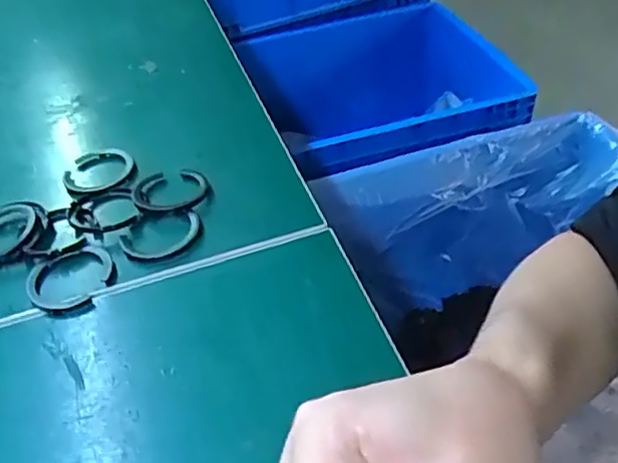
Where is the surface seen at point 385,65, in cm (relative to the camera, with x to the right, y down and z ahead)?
(16.6, -36.0, 136.7)

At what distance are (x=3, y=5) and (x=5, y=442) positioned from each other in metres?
0.984

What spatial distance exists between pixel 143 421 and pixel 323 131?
1089 mm

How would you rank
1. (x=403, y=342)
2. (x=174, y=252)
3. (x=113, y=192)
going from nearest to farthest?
(x=174, y=252)
(x=113, y=192)
(x=403, y=342)

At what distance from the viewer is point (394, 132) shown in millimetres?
958

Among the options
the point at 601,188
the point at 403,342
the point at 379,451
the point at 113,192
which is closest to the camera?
the point at 379,451

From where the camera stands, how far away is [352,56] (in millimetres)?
1284

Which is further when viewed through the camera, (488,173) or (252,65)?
(252,65)

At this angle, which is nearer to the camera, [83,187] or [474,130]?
[83,187]

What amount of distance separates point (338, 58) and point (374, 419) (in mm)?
1148

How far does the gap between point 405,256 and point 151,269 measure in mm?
670

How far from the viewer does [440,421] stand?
0.653 feet

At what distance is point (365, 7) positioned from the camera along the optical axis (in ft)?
4.280

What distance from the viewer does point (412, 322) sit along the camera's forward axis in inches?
40.12

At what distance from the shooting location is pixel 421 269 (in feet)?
3.388

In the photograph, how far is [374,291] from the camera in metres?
1.044

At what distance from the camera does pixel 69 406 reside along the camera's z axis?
0.313 metres

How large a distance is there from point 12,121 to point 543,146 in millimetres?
712

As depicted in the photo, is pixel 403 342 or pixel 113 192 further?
pixel 403 342

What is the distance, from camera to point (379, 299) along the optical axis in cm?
105.9

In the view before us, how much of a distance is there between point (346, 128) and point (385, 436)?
121.3cm

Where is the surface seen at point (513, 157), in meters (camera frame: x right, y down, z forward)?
(0.298, -0.108, 0.920)

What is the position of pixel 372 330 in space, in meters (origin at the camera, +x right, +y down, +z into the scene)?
(0.034, 0.052, 0.334)
